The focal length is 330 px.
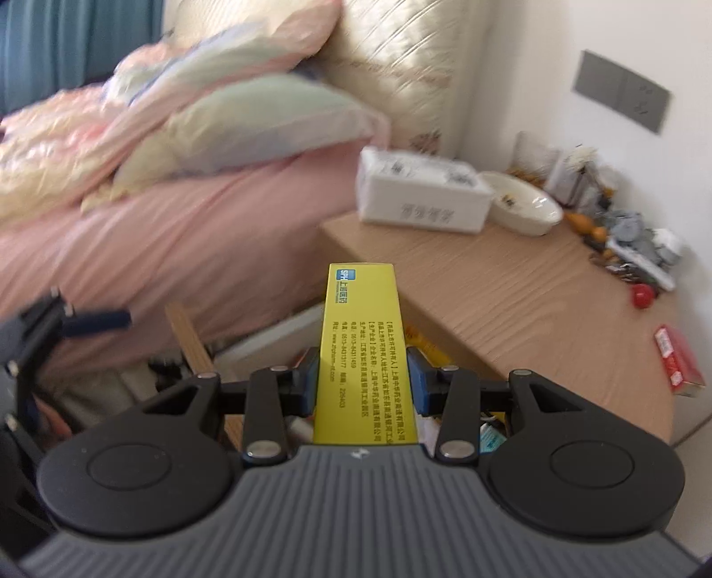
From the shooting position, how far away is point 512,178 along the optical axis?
0.479 meters

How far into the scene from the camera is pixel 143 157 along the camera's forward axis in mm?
369

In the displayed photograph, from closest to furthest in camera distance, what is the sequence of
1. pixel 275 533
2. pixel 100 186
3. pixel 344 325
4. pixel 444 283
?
pixel 275 533, pixel 344 325, pixel 444 283, pixel 100 186

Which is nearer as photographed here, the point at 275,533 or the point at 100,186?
the point at 275,533

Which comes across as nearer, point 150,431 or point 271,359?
point 150,431

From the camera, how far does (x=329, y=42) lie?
600mm

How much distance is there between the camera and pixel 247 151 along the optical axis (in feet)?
1.355

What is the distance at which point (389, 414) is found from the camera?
0.101m

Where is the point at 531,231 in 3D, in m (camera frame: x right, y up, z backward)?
(0.214, 0.057, -0.381)

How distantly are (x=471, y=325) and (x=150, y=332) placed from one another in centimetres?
33.7

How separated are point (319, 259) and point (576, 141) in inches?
19.72

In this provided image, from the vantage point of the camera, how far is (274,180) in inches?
16.91

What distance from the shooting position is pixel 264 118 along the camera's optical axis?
40.4cm

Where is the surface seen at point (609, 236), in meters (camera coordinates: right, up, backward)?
(0.388, 0.064, -0.412)

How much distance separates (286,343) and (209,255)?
0.142 meters

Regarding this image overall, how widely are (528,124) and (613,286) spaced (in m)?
0.360

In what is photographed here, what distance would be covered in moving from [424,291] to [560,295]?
0.156m

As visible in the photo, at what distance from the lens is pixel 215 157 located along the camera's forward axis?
0.406m

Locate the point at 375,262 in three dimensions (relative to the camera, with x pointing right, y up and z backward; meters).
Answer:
(0.012, 0.013, -0.297)

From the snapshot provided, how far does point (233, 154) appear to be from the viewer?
16.21 inches

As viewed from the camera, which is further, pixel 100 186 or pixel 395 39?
pixel 395 39

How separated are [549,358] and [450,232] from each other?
0.178m

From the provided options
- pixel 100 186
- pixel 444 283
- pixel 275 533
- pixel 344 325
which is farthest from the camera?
pixel 100 186
